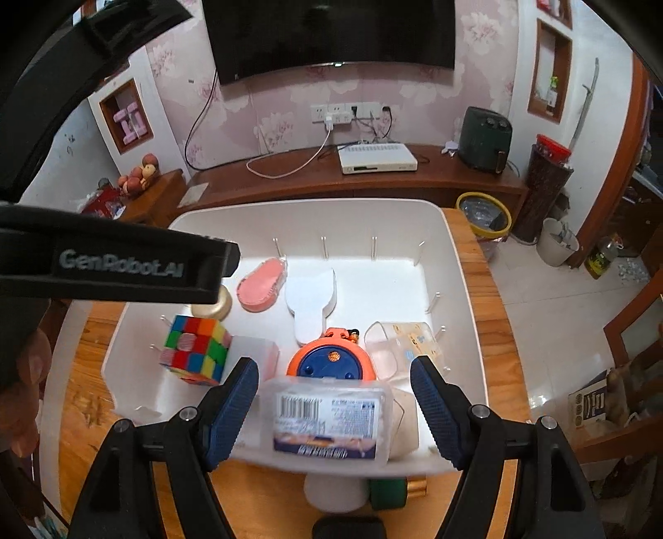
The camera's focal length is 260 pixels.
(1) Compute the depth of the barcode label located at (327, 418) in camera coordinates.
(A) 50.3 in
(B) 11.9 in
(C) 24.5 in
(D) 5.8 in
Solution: D
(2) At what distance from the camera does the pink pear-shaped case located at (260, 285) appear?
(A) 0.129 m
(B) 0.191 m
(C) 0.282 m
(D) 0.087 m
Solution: C
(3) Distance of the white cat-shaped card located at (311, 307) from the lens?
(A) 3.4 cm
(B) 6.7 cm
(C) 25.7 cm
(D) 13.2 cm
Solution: C
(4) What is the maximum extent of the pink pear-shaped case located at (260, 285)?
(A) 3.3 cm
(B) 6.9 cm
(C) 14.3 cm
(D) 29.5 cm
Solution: B
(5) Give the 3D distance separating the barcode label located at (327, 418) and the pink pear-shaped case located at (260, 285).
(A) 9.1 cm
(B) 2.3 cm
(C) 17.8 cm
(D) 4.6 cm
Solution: C
